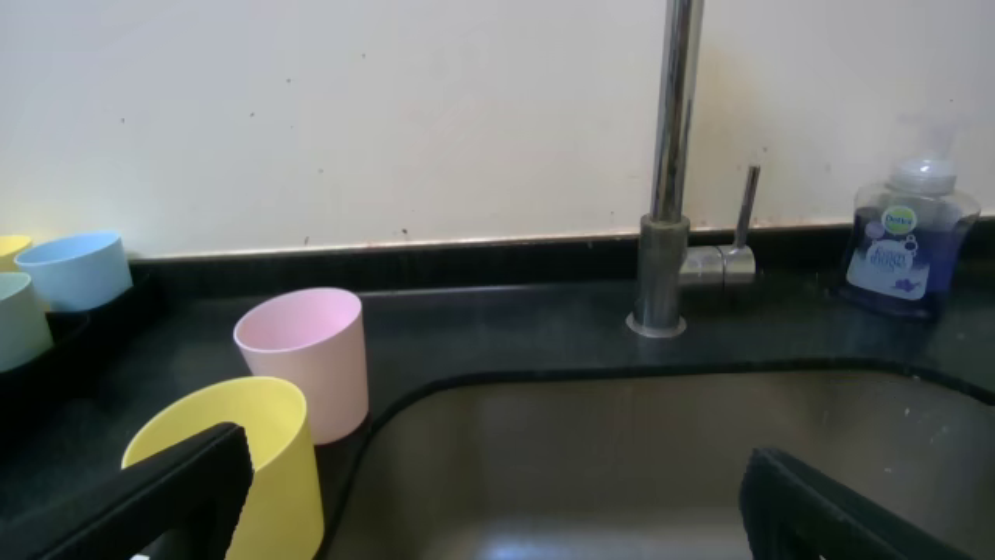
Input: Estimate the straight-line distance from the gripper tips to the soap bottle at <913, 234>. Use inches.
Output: 15.7
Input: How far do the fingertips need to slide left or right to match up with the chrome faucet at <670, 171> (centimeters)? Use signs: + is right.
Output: 10.6
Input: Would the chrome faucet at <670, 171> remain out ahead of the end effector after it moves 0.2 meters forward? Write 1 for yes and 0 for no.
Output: 1
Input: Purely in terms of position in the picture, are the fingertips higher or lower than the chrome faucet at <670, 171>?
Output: lower
